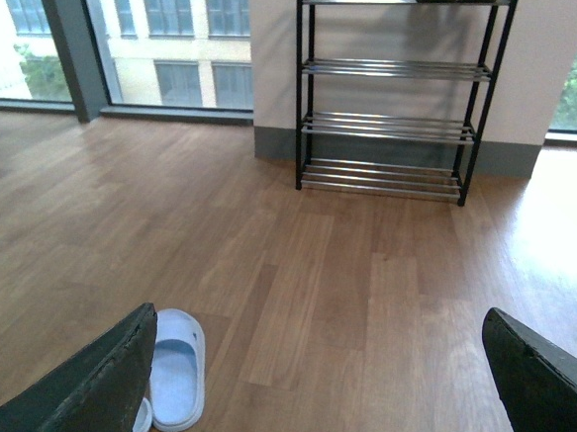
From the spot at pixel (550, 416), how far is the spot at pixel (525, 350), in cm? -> approx. 1.3 cm
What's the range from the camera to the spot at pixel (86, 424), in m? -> approx. 0.069 m
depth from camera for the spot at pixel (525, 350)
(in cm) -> approx. 8.1 cm
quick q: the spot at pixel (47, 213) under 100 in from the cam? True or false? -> true
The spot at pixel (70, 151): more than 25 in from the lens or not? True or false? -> true
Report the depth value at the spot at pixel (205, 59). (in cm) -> approx. 172.4 cm
